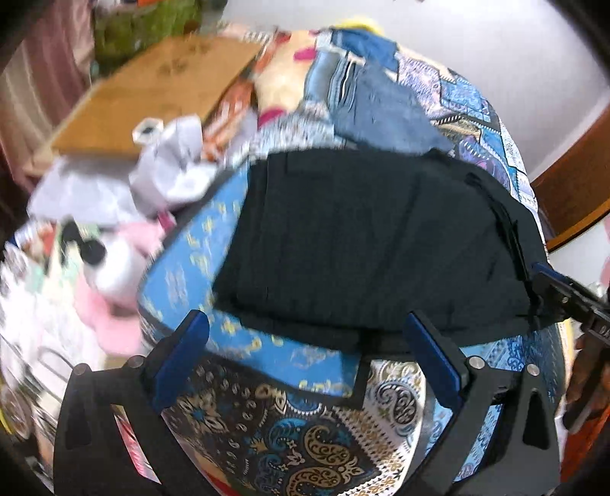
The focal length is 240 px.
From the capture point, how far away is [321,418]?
10.4cm

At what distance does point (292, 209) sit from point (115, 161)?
1.119 ft

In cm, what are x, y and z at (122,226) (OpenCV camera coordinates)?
(-27.3, -2.8, 26.9)

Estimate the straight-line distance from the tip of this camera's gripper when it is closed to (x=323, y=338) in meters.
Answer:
0.032

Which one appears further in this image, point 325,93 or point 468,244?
point 325,93

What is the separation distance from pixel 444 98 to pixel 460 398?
0.795 meters

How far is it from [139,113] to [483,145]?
645 mm

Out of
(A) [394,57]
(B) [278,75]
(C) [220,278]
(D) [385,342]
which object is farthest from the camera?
(A) [394,57]

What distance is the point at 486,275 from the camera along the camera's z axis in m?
0.151

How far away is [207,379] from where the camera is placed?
0.415 feet

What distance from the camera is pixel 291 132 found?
0.284 meters

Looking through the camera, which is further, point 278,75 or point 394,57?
point 394,57

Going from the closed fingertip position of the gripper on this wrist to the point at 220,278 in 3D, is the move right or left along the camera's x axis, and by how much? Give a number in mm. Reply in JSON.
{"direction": "left", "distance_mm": 61}

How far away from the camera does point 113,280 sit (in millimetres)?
164

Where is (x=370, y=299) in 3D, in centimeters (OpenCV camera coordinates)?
(4.2, 3.4, 14.5)

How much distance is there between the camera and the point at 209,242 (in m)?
0.205

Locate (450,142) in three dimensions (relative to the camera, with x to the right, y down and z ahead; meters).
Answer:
(0.257, -0.183, 0.331)

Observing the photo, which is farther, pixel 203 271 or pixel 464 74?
pixel 464 74

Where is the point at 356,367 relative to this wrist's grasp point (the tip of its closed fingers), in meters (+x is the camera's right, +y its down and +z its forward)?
(0.032, 0.041, 0.000)

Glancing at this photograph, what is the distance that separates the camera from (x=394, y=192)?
8.19 inches

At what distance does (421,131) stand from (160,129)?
46.0 cm

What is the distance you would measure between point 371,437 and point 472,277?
0.137 metres

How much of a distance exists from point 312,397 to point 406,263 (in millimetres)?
111

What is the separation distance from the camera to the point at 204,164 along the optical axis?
0.316 meters

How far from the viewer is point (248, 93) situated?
397 millimetres

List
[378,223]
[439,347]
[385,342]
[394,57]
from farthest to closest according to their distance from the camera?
[394,57] → [378,223] → [385,342] → [439,347]

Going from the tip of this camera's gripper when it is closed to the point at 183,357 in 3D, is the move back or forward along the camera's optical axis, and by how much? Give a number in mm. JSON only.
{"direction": "back", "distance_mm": 57}
